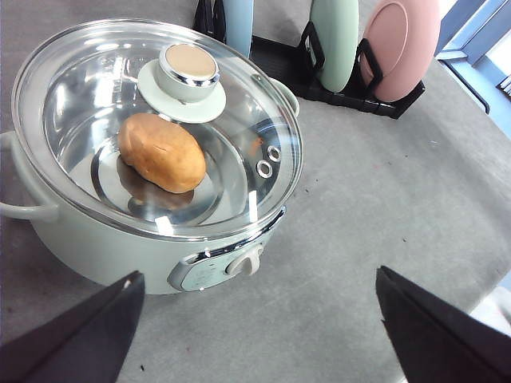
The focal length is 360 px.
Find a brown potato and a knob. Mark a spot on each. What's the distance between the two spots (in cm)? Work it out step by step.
Brown potato: pixel (165, 155), depth ≈ 34.1 cm
Knob: pixel (245, 263), depth ≈ 31.9 cm
Offset in the image plane ≈ 12.4 cm
Depth offset = 34.1 - 31.9 = 2.2 cm
Total distance = √(offset in the image plane² + depth offset²) = √(12.4² + 2.2²) = 12.6 cm
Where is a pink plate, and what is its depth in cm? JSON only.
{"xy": [402, 32], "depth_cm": 58.9}
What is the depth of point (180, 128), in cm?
36.2
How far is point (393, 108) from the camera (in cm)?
70.0
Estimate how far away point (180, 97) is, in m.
0.281
